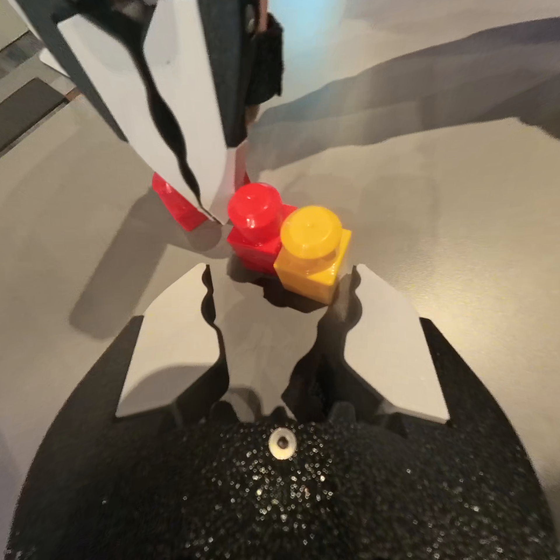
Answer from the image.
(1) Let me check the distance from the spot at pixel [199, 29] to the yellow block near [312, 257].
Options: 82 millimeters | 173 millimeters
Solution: 82 millimeters
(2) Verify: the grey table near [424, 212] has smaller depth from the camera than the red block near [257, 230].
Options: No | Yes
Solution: No
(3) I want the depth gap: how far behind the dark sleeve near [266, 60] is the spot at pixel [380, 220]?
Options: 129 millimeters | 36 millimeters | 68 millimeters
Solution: 68 millimeters
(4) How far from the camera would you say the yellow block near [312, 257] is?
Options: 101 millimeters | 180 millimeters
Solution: 101 millimeters
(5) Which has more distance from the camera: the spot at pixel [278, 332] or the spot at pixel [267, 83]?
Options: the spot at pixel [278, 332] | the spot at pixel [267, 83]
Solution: the spot at pixel [278, 332]
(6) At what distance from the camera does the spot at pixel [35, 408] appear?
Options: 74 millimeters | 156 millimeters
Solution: 156 millimeters
